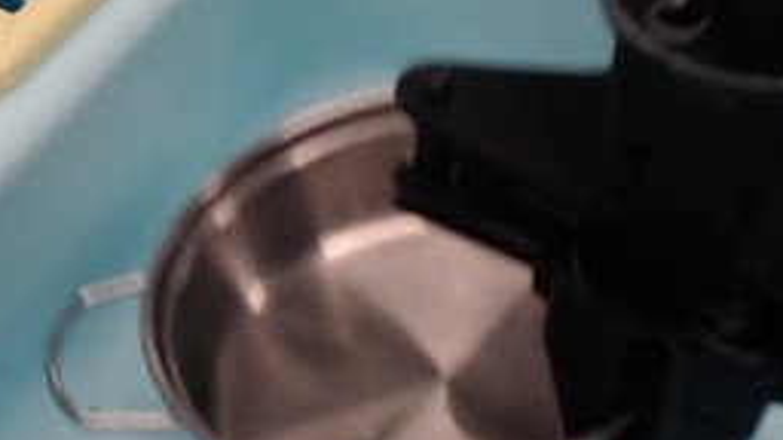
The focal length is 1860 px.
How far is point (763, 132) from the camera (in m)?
0.24
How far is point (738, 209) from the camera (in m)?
0.26
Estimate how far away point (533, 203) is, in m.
0.30
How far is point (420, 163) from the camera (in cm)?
30.2
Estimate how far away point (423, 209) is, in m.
0.31
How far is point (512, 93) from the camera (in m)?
0.29
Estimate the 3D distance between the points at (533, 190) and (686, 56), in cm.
7.2
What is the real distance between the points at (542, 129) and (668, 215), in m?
0.03
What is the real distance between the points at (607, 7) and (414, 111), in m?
0.05
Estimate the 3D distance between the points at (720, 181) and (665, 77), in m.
0.02
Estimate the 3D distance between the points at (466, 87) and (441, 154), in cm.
1.4
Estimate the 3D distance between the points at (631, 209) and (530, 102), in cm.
2.7
